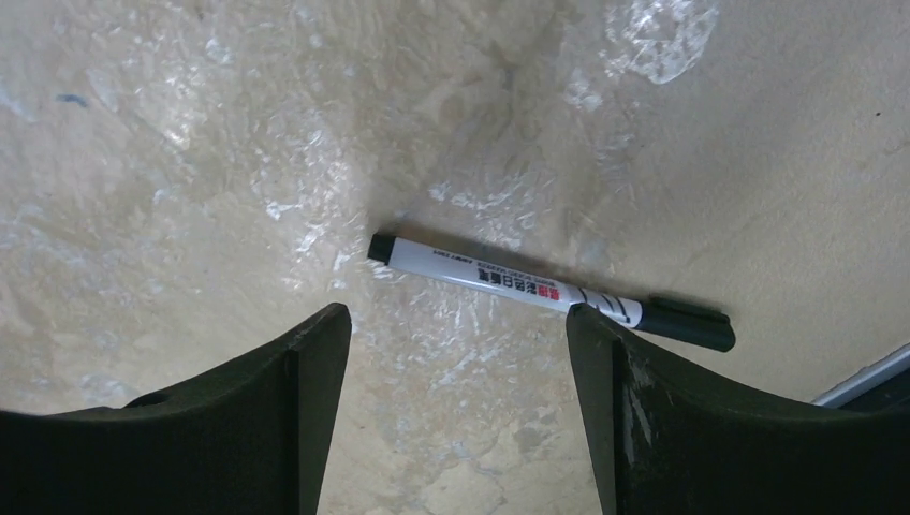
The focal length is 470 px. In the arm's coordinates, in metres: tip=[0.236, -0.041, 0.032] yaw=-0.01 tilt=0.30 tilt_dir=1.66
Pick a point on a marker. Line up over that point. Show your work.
Marker: pixel (671, 319)
Spot straight below the gripper: (461, 293)
Gap right in the picture ≈ 0.079 m
Gap up in the picture ≈ -0.008 m
Picture right, in the arm's axes = (cos(yaw), sin(yaw)) = (cos(-0.01), sin(-0.01)) = (1.000, -0.010)
Picture up, in the arm's axes = (-sin(yaw), cos(yaw)) = (0.010, 1.000)
Move = gap right × picture right + gap up × picture up = 0.079 × (1.000, -0.010) + (-0.008) × (0.010, 1.000) = (0.079, -0.009) m
Goal = tip + move = (0.236, -0.041) + (0.079, -0.009) = (0.315, -0.050) m
Distance to move = √(0.079² + (-0.009)²) = 0.080 m
Lined up to begin with (within 0.02 m)? 0.080 ≥ 0.02, so no
